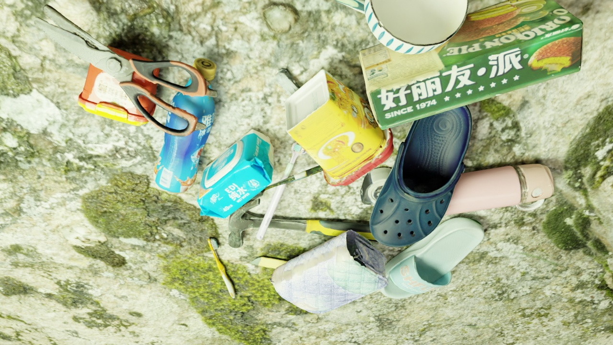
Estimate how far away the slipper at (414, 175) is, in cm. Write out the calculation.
Edge pixels: (455, 108), (395, 246)
True span parallel to the image plane: about 22.1 cm
Span in pixels = sqrt((455 - 395)^2 + (246 - 108)^2) = 150 px
Focal length: about 440 px
Depth = focal length * true span / span in pixels = 440 * 22.1 / 150 = 64.8 cm
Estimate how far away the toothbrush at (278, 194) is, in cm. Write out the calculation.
Edge pixels: (300, 145), (261, 239)
True span parallel to the image plane: about 16.7 cm
Span in pixels = sqrt((300 - 261)^2 + (239 - 145)^2) = 102 px
Depth = focal length * true span / span in pixels = 440 * 16.7 / 102 = 72.0 cm
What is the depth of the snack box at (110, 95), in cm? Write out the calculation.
Edge pixels: (84, 83), (155, 106)
True span parallel to the image plane: about 10.0 cm
Span in pixels = sqrt((155 - 84)^2 + (106 - 83)^2) = 75 px
Depth = focal length * true span / span in pixels = 440 * 10.0 / 75 = 58.7 cm
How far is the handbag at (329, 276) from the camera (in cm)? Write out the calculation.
Edge pixels: (283, 298), (379, 251)
True span parallel to the image plane: about 19.9 cm
Span in pixels = sqrt((379 - 283)^2 + (298 - 251)^2) = 107 px
Depth = focal length * true span / span in pixels = 440 * 19.9 / 107 = 81.8 cm
